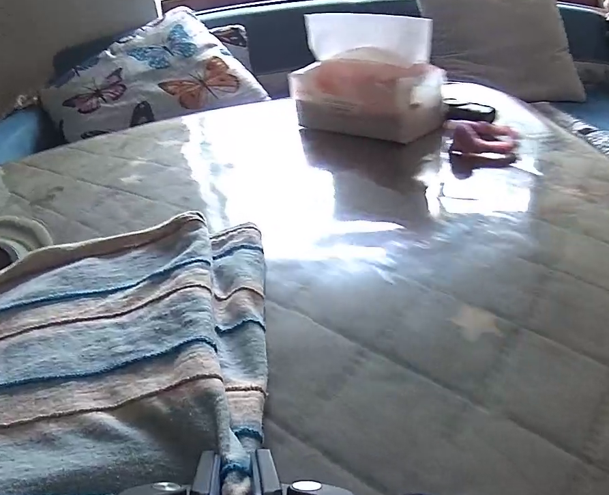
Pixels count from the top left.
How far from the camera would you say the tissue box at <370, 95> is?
42.1 cm.
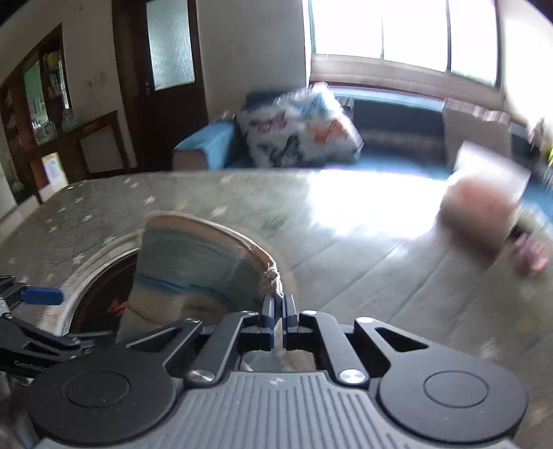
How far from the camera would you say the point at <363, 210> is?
35.3 cm.
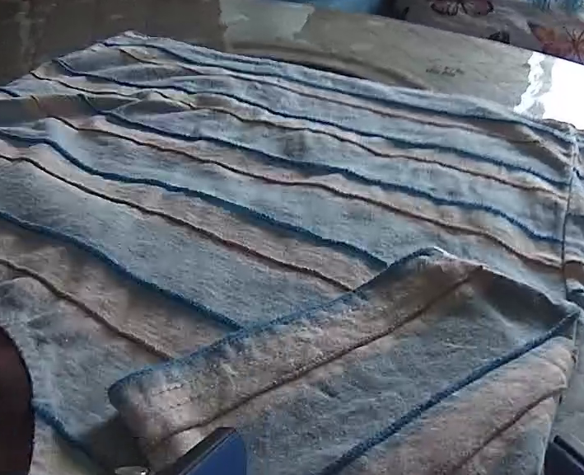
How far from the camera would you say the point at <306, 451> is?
16.3 cm.
